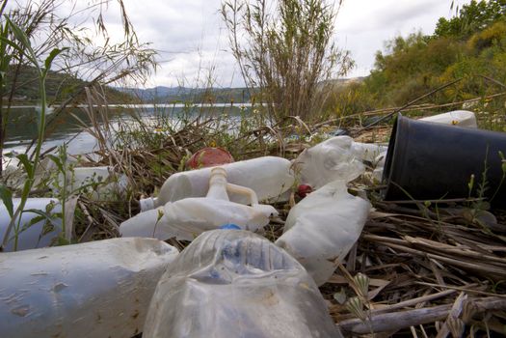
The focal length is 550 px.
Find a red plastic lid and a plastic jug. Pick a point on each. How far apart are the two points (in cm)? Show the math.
Red plastic lid: at (209, 157), depth ≈ 117.0 cm
Plastic jug: at (200, 213), depth ≈ 86.7 cm
Offset across the image ≈ 9.5 cm
Depth offset = 117.0 - 86.7 = 30.3 cm
Distance = sqrt(offset across the image^2 + depth offset^2) = sqrt(9.5^2 + 30.3^2) = 31.8 cm
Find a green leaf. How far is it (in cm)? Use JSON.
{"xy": [23, 42], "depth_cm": 73.3}
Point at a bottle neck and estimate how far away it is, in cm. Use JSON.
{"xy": [218, 184], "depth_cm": 98.2}
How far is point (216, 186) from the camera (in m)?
0.97
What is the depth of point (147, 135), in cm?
162.1
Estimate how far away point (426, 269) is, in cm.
84.9
